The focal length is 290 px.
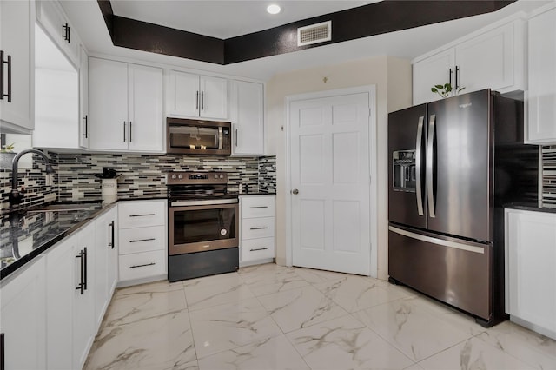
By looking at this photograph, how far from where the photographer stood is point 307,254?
3.36 metres

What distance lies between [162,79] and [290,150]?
161cm

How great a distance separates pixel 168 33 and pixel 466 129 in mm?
2822

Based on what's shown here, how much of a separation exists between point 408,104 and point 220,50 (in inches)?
82.8

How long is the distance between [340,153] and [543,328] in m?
2.12

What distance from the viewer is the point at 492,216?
2.07 meters

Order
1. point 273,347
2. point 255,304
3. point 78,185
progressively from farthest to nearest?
point 78,185 → point 255,304 → point 273,347

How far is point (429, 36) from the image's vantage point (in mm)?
2547

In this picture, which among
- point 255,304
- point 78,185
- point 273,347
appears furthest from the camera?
point 78,185

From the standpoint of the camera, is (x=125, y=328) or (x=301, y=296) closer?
(x=125, y=328)

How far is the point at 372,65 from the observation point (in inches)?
118

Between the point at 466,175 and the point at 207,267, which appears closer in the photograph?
the point at 466,175

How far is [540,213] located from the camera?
1947mm

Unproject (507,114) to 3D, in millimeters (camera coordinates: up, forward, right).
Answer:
(530, 2148, 1720)

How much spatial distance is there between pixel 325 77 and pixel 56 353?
10.3 ft

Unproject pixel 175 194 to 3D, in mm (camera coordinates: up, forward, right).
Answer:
(-107, 3377, -1201)

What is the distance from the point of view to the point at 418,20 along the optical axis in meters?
2.36

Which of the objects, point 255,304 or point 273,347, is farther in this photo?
point 255,304

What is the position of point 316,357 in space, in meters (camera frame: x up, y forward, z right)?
(-1.06, 1.76, 0.24)

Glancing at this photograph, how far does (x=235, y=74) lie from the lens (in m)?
3.42

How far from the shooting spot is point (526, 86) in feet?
7.21

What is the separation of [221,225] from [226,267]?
48 centimetres

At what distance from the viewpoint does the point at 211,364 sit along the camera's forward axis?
67.0 inches
